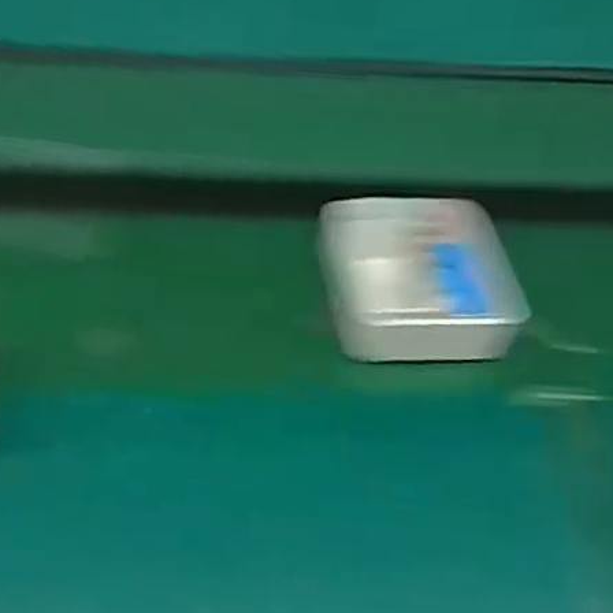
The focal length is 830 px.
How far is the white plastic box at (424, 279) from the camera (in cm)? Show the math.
Opposite edges: (326, 290), (524, 291)
True size ≈ 14.4 cm
Apparent size = sqrt((524 - 326)^2 + (291 - 290)^2) = 198 px
Depth = focal length * true size / apparent size = 830 * 14.4 / 198 = 60.4 cm
